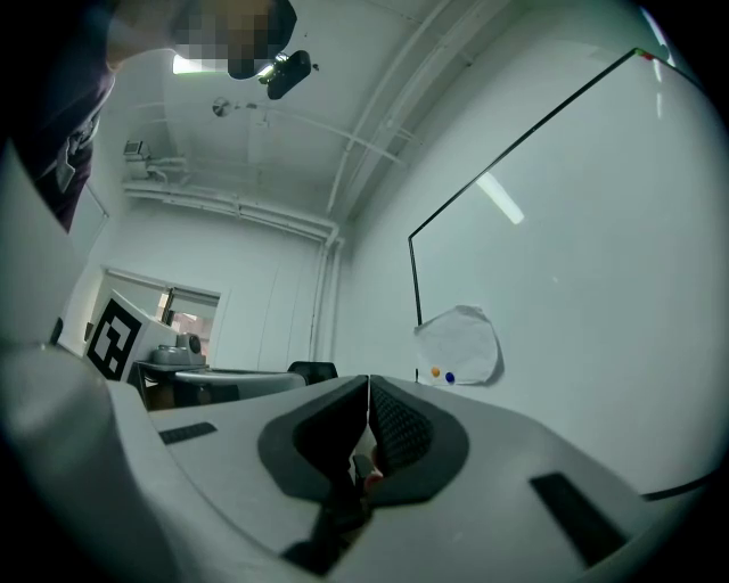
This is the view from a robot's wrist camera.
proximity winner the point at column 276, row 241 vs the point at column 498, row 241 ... point at column 498, row 241
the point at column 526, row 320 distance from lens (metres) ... 0.29
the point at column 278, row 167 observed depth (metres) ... 2.01
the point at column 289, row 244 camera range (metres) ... 2.23
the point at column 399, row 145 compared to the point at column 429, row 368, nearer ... point at column 429, row 368
